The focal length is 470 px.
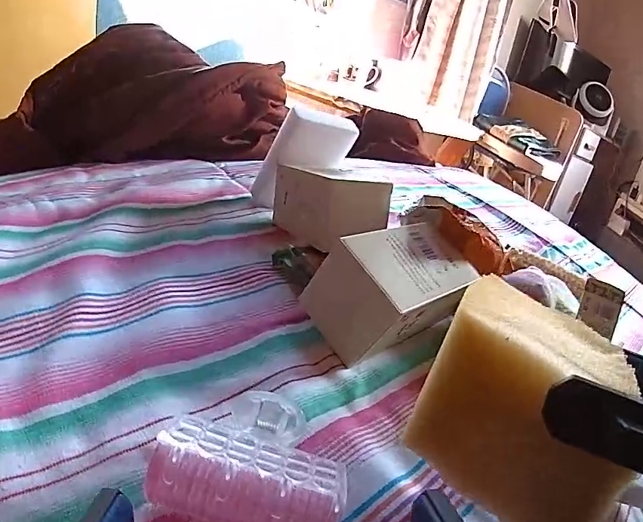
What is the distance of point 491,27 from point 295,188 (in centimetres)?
168.1

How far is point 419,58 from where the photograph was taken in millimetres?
1662

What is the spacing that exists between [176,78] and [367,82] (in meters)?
1.15

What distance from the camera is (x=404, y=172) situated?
0.67 metres

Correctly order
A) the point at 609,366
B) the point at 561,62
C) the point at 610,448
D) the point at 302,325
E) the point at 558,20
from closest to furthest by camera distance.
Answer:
the point at 610,448 → the point at 609,366 → the point at 302,325 → the point at 558,20 → the point at 561,62

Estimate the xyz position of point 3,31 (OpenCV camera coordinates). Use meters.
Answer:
(-0.589, -0.504, 0.682)

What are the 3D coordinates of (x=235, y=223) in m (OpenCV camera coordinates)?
(-0.069, -0.032, 0.376)

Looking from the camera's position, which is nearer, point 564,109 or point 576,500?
point 576,500

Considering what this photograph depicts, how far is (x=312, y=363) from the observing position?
23.9cm

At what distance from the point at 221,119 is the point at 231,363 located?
321 mm

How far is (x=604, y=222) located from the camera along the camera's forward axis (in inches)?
95.76

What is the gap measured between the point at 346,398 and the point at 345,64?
4.555ft

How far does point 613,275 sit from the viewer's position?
0.59m

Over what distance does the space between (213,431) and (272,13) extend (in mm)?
1317

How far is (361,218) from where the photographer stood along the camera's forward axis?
0.32 m

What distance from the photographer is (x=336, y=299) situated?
244 millimetres

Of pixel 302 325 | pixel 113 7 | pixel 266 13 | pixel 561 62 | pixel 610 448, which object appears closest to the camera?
pixel 610 448

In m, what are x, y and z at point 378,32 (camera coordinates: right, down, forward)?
(0.229, -0.877, 1.599)

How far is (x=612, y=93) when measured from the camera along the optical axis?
7.728 ft

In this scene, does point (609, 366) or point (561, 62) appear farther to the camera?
point (561, 62)

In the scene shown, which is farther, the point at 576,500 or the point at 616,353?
the point at 616,353

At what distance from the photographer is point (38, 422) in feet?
0.51

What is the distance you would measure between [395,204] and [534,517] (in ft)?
1.42
